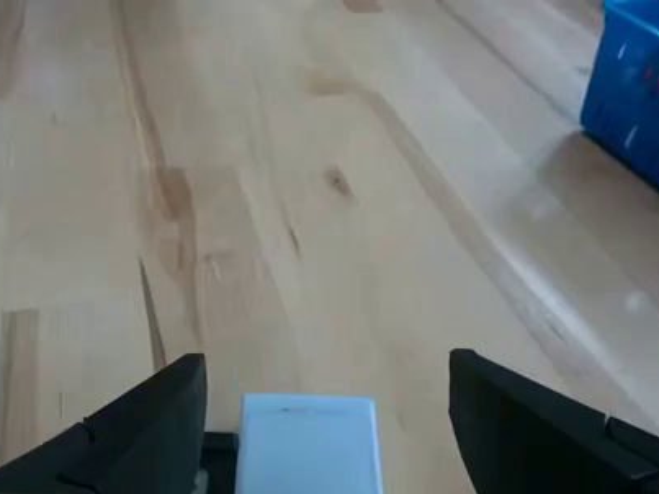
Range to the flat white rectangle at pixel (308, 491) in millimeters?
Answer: 124
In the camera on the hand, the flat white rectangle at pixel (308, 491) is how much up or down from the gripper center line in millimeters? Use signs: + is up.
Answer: -31
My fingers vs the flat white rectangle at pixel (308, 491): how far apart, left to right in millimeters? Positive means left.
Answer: +6
